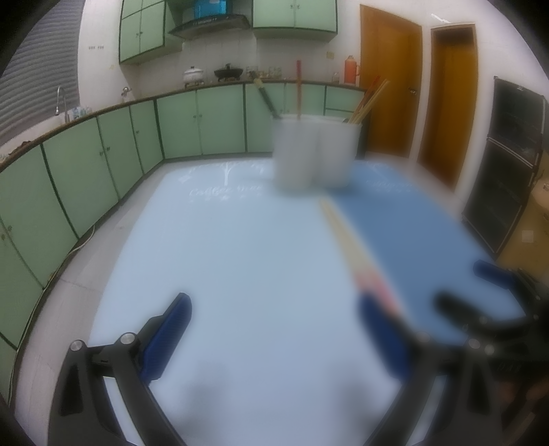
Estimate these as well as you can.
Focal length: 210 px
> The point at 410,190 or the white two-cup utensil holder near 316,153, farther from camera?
It's the point at 410,190.
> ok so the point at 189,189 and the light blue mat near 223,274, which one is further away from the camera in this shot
The point at 189,189, by depth.
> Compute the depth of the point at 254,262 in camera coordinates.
Its depth is about 0.229 metres.
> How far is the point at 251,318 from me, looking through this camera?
0.176 metres.
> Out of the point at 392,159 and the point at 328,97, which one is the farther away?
The point at 392,159 is further away.
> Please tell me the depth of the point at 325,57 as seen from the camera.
It's roughly 1.689 metres from the lens.
